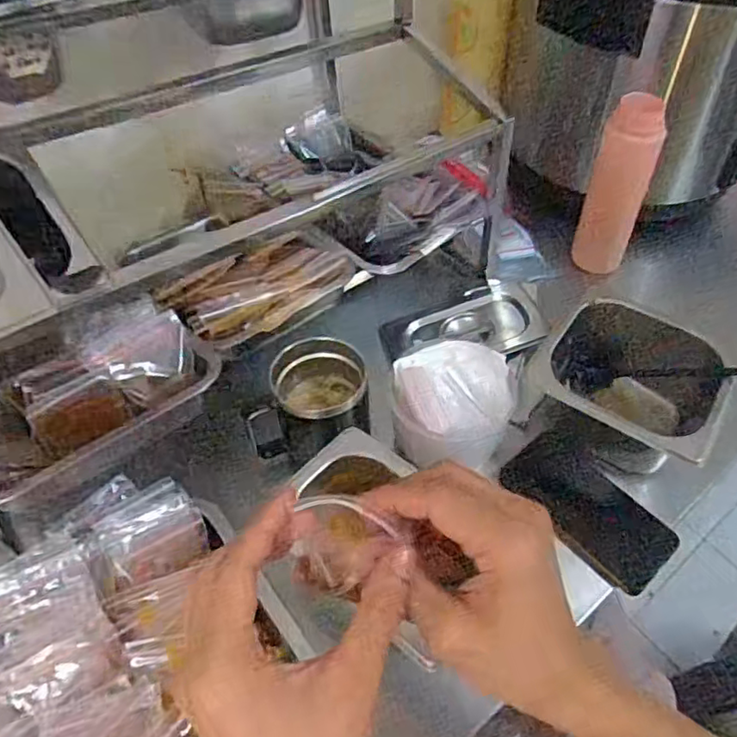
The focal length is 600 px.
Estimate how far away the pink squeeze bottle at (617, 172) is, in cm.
70.4
